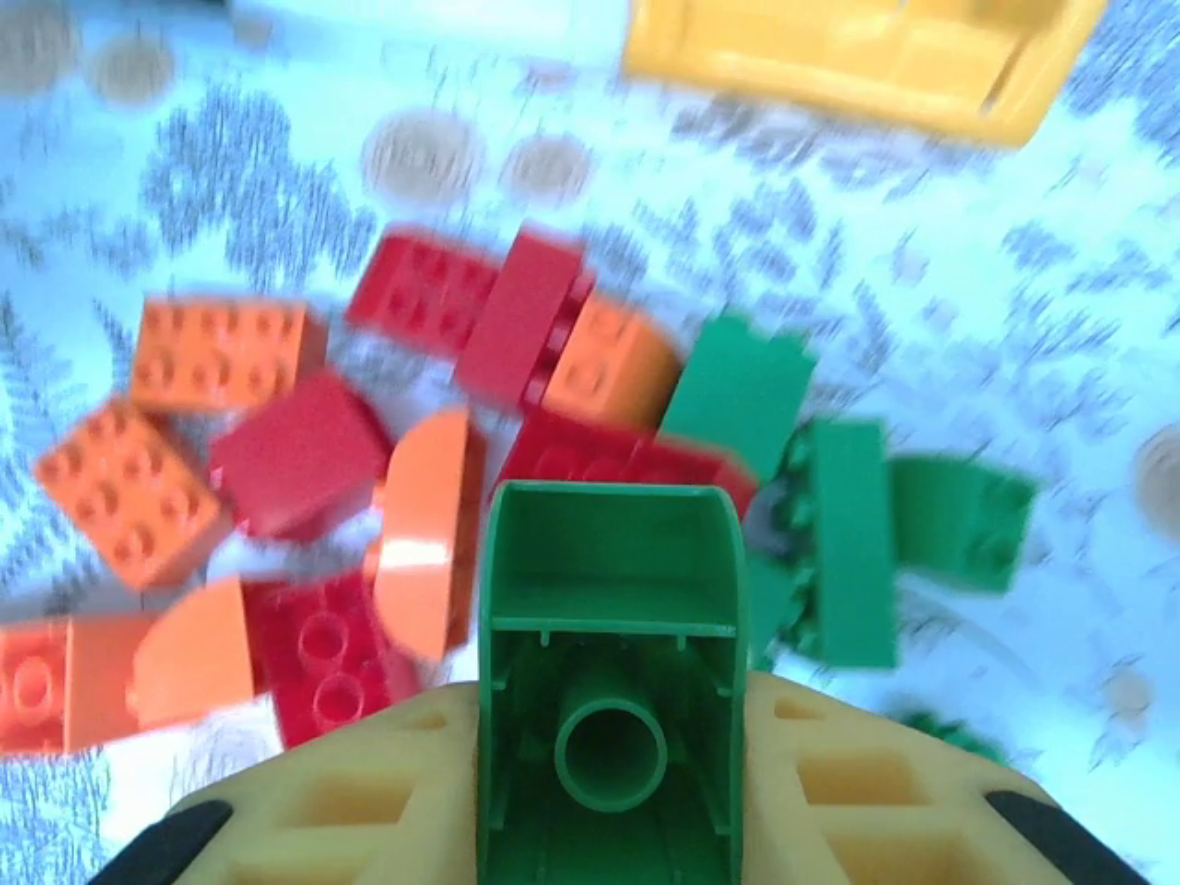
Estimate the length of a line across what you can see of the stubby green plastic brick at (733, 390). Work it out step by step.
Actual span ≈ 3.1 cm
Edge pixels: (685, 370), (797, 417)
Span in the image = √((797 - 685)² + (417 - 370)²) = 121 px
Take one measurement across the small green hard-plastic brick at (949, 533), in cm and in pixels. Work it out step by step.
Actual span ≈ 3.2 cm
Edge pixels: (938, 578), (968, 460)
Span in the image = √((968 - 938)² + (578 - 460)²) = 122 px
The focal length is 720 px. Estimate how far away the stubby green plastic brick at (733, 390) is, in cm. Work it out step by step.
Distance from the camera = focal length × actual span / span in the image = 720 × 3.1 / 121 = 18.4 cm
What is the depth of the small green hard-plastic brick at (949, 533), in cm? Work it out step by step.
Distance from the camera = focal length × actual span / span in the image = 720 × 3.2 / 122 = 18.9 cm
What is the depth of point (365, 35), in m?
0.244
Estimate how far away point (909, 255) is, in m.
0.227
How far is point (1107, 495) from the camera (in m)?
0.212
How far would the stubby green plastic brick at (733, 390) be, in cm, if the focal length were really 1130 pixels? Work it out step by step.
Distance from the camera = focal length × actual span / span in the image = 1130 × 3.1 / 121 = 29.0 cm
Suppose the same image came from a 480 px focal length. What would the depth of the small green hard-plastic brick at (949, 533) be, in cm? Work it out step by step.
Distance from the camera = focal length × actual span / span in the image = 480 × 3.2 / 122 = 12.6 cm
